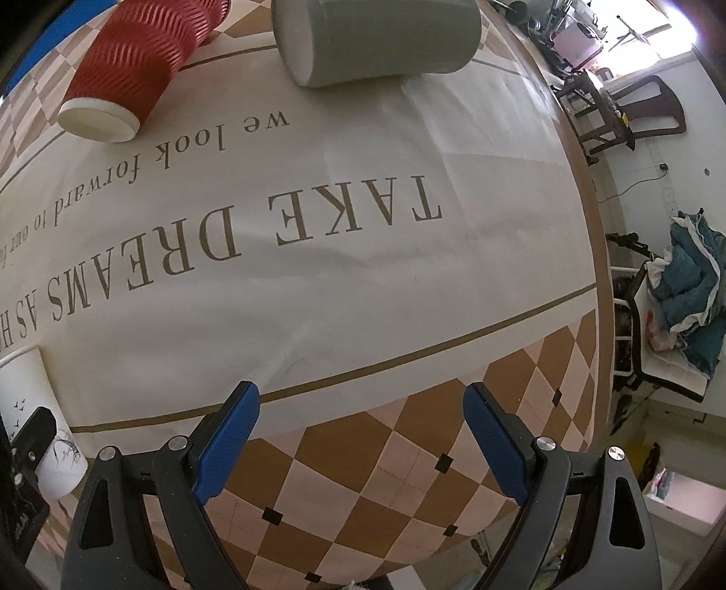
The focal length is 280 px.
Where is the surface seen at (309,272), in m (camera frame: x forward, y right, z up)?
(0.121, -0.023, 0.015)

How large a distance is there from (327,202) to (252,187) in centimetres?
3.6

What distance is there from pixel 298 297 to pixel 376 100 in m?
0.117

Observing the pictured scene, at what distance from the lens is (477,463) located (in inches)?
5.93

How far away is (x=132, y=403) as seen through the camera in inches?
3.96

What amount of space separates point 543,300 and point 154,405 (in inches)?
9.27

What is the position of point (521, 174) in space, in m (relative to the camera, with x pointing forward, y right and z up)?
(0.150, 0.108, 0.090)

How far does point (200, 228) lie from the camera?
109 mm

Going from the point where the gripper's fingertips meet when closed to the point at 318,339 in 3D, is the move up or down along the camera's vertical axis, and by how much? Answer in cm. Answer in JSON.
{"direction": "up", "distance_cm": 2.3}

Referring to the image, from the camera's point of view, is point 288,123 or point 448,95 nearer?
point 288,123

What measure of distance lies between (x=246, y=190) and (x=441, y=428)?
15.8 cm

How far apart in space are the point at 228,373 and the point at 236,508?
3.23 inches

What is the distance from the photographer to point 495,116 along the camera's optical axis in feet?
0.477

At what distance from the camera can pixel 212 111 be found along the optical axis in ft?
0.344

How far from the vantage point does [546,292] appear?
6.21 inches

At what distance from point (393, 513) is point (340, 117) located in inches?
8.96

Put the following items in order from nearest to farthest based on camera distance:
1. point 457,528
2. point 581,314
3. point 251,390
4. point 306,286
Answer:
point 251,390 < point 306,286 < point 457,528 < point 581,314

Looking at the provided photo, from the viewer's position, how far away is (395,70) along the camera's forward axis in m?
0.112

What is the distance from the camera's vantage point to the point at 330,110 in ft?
0.393

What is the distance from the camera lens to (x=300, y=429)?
0.404 ft

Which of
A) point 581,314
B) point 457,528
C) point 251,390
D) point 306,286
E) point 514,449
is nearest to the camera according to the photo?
point 514,449

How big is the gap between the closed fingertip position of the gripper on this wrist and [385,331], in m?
0.028

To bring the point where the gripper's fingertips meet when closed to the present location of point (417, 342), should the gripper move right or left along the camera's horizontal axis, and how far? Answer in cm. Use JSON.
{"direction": "right", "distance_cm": 2.7}

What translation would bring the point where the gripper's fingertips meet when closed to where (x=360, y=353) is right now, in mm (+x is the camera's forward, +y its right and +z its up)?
(-1, -2, 15)

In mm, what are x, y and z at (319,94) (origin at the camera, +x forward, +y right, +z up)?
(118, -23, 116)

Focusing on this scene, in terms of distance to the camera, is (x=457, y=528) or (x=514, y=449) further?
(x=457, y=528)

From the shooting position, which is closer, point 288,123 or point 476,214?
point 288,123
